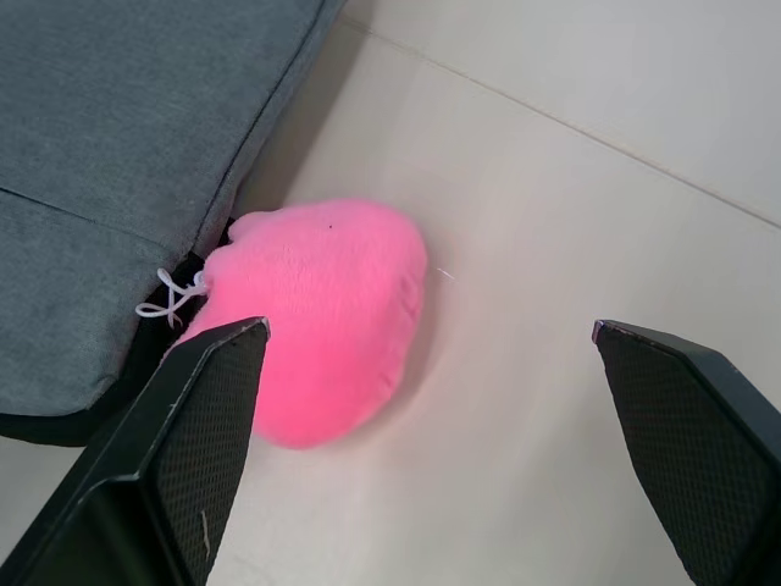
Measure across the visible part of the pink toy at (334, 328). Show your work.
True size ≈ 8.8 cm
Edges: (232, 225), (395, 389)
Size in pixels = √((395 - 232)² + (389 - 225)²) = 231 px
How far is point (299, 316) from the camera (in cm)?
16.2
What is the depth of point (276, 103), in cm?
20.1
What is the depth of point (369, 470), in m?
0.178
